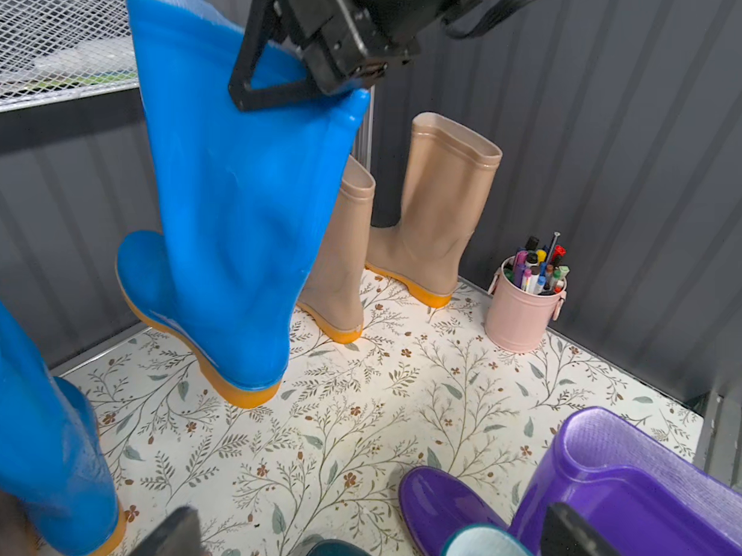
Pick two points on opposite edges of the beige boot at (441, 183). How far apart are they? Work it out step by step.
Actual size ≈ 26.5 cm
Opposite edges: (404, 283), (463, 126)
Size in the image = √((463 - 404)² + (283 - 126)²) = 168 px
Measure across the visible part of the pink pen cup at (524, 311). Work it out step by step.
Actual size ≈ 8.7 cm
Opposite edges: (491, 302), (549, 319)
Size in the image = √((549 - 491)² + (319 - 302)²) = 60 px
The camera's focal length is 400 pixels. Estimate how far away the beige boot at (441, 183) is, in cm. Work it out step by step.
Distance from the camera = focal length × actual size / size in the image = 400 × 26.5 / 168 = 63.1 cm
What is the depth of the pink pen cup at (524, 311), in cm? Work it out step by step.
Distance from the camera = focal length × actual size / size in the image = 400 × 8.7 / 60 = 58.0 cm
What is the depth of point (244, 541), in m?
0.431
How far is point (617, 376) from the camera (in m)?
0.628
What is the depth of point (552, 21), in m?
0.545
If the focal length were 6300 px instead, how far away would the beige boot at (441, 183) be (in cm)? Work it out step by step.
Distance from the camera = focal length × actual size / size in the image = 6300 × 26.5 / 168 = 993.8 cm
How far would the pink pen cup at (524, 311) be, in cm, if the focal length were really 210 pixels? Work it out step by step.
Distance from the camera = focal length × actual size / size in the image = 210 × 8.7 / 60 = 30.4 cm
